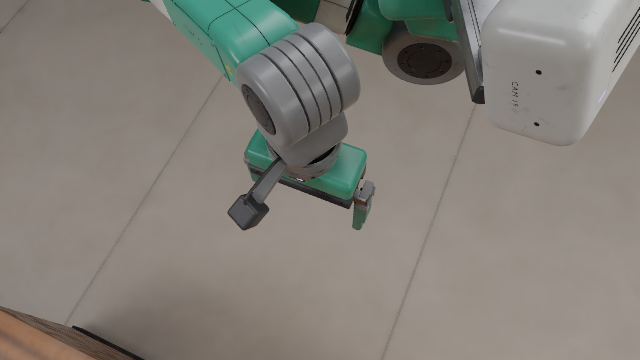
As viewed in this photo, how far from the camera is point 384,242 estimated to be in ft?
6.89

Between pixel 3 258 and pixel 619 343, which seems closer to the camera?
pixel 619 343

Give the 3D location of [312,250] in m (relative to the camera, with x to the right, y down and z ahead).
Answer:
(-0.032, 0.298, 2.087)

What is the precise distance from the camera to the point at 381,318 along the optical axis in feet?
6.46

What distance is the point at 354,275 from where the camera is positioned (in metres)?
2.04

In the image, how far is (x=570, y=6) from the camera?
0.28 metres

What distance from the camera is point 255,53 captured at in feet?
1.24

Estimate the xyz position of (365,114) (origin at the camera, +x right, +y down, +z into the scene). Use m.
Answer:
(0.218, -0.313, 2.363)

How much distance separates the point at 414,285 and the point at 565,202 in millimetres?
781

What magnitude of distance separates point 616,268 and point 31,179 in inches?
100.98

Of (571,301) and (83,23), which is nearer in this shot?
(571,301)

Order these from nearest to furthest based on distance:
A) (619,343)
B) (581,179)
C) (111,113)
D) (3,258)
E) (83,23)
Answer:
1. (619,343)
2. (3,258)
3. (581,179)
4. (111,113)
5. (83,23)

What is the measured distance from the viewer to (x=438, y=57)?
2.107ft

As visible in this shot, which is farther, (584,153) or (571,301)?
(584,153)

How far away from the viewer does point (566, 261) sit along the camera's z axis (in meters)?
2.06

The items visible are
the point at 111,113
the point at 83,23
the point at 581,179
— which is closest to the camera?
the point at 581,179

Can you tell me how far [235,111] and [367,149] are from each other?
660 mm

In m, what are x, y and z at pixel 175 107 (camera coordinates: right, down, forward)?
(-0.698, -0.350, 2.386)

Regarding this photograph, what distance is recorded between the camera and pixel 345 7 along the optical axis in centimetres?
62.3

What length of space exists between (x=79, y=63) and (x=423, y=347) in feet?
6.95

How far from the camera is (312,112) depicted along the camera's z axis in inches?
13.98

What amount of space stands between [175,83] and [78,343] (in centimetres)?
136.7

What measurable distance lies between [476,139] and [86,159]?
5.925 feet
